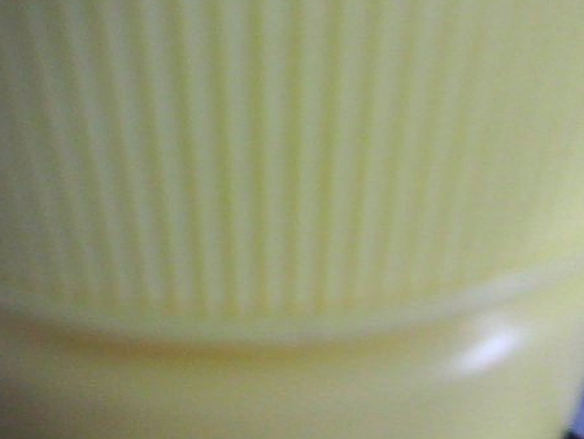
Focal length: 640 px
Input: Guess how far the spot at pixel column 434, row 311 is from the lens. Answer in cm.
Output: 11.6
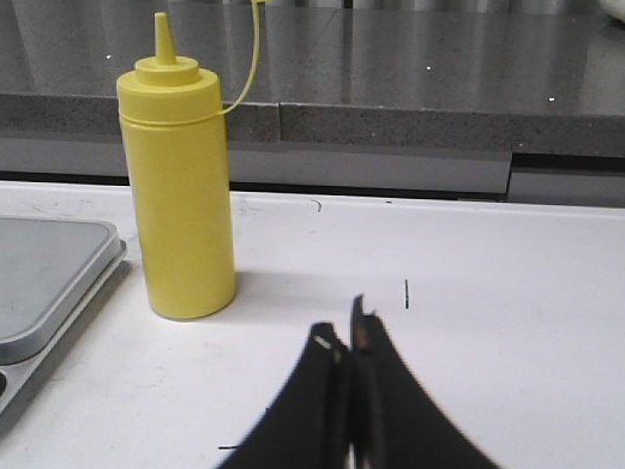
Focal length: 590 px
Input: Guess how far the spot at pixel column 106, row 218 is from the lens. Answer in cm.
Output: 55.5
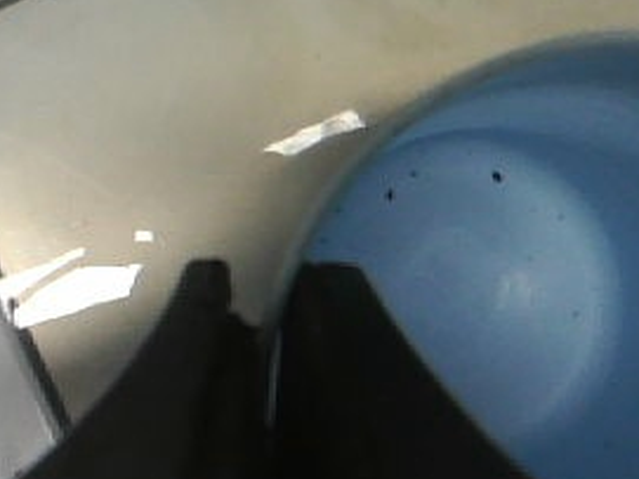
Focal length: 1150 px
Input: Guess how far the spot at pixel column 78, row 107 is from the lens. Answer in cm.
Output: 19.1
